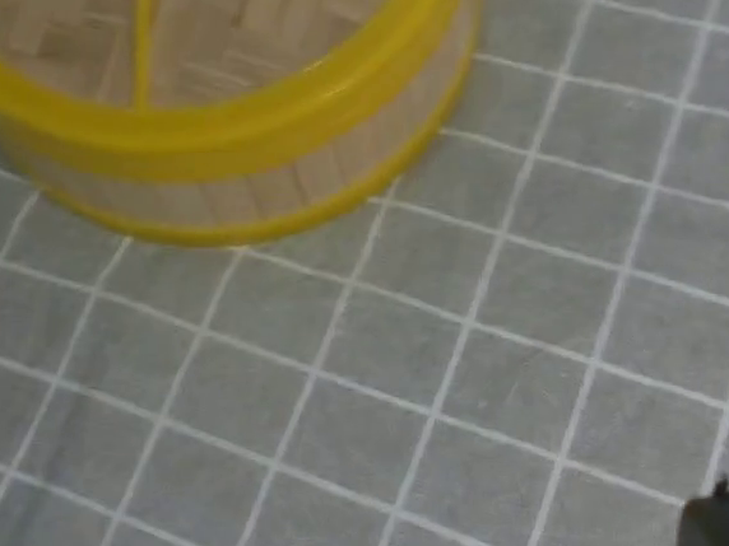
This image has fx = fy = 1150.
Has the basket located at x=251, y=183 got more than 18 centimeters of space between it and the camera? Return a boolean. true
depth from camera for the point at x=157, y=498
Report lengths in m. roughly 0.438 meters
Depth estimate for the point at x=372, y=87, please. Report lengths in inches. roughly 16.7 inches
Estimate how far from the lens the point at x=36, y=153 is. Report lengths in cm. roughly 44.8 centimeters
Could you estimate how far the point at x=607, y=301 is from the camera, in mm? roughly 451 millimeters
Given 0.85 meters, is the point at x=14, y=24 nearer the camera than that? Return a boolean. true
